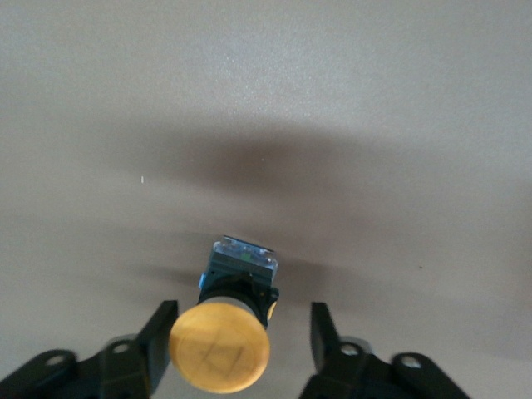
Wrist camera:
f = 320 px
The yellow button @ (x=219, y=341): nearer than 23 millimeters to the end effector's fingertips?
Options: No | Yes
-> No
